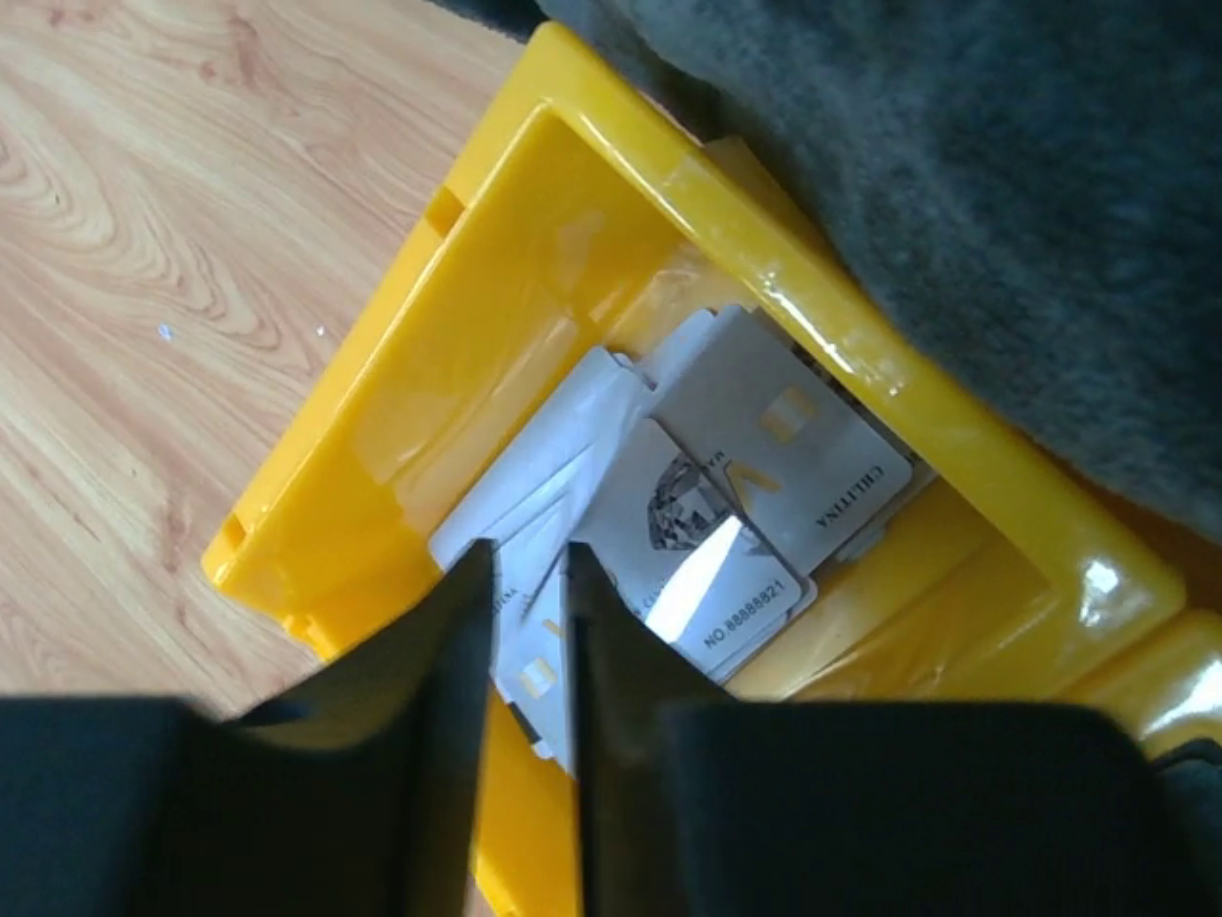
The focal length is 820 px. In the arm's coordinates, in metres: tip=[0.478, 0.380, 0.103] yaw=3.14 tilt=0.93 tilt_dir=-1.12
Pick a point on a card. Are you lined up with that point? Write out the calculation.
Card: at (806, 467)
Where the gripper would land if it went straight down: (654, 524)
Error right in the picture ~ 0.035 m
Error up in the picture ~ 0.015 m
Picture right, in the arm's axes = (cos(yaw), sin(yaw)) = (cos(3.14), sin(3.14)) = (-1.000, 0.002)
Picture up, in the arm's axes = (-sin(yaw), cos(yaw)) = (-0.002, -1.000)
Move = error right * picture right + error up * picture up = 0.035 * (-1.000, 0.002) + 0.015 * (-0.002, -1.000) = (-0.035, -0.015) m
Goal = tip + move = (0.478, 0.380) + (-0.035, -0.015) = (0.443, 0.365) m
Length of the move = sqrt((-0.035)**2 + (-0.015)**2) = 0.038 m
Lined up (within 0.02 m)? 0.038 >= 0.02, so no
